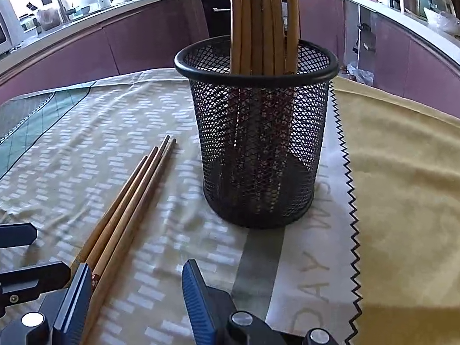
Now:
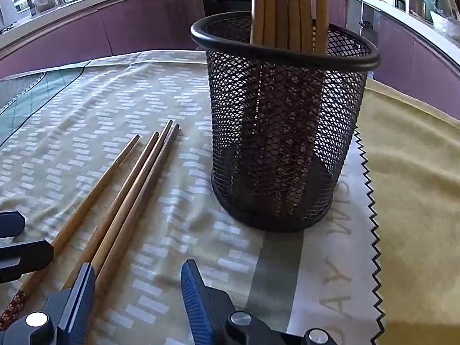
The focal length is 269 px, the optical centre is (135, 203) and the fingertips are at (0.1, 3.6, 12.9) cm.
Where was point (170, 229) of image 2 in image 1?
[167, 229]
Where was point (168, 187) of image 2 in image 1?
[165, 195]
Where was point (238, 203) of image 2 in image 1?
[224, 205]
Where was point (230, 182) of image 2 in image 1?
[216, 188]
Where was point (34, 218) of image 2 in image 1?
[48, 225]
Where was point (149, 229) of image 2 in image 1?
[148, 231]
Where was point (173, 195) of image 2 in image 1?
[169, 201]
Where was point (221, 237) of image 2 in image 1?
[210, 235]
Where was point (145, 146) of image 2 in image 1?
[145, 160]
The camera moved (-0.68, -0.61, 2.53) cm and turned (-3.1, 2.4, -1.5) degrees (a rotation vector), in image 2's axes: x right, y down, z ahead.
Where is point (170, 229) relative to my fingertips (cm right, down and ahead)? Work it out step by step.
Match in image 1: (167, 229)
Lens distortion: small
Without the rotation = (167, 229) rotated by (3.1, -2.4, 1.5) degrees = (155, 215)
Disparity in x = 155 - 170 = -15 px
Pixels from centre = 155 - 135 = 20 px
Depth = (focal length × move right - pixels from centre × move ahead) / disparity = (269 × (-0.68) - 20 × 2.53) / (-15) = (-182.92 - 50.6) / (-15) = -233.52 / (-15) = 15.6 cm
Right of the camera = (x - centre x) × depth / focal length = (170 - 135) × 15.6 / 269 = 2.0 cm
Down from the camera = (y - centre y) × depth / focal length = (229 - 203) × 15.6 / 269 = 1.5 cm
From the fingertips = (right, down, depth) - fingertips = (2.0, 1.5, 15.6) - (0.1, 3.6, 12.9) = (1.9, -2.1, 2.7) cm
Would closing now pinch that exact spot? no
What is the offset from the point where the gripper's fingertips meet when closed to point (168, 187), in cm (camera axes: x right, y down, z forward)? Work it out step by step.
Match in image 1: (165, 195)
Lens distortion: small
Without the rotation = (165, 195) rotated by (3.1, -2.4, 1.5) degrees = (154, 181)
Disparity in x = 154 - 168 = -14 px
Pixels from centre = 154 - 135 = 19 px
Depth = (focal length × move right - pixels from centre × move ahead) / disparity = (269 × (-0.68) - 19 × 2.53) / (-14) = (-182.92 - 48.07) / (-14) = -230.99 / (-14) = 16.5 cm
Right of the camera = (x - centre x) × depth / focal length = (168 - 135) × 16.5 / 269 = 2.0 cm
Down from the camera = (y - centre y) × depth / focal length = (187 - 203) × 16.5 / 269 = -1.0 cm
From the fingertips = (right, down, depth) - fingertips = (2.0, -1.0, 16.5) - (0.1, 3.6, 12.9) = (1.9, -4.6, 3.6) cm
Would closing now pinch that exact spot? no
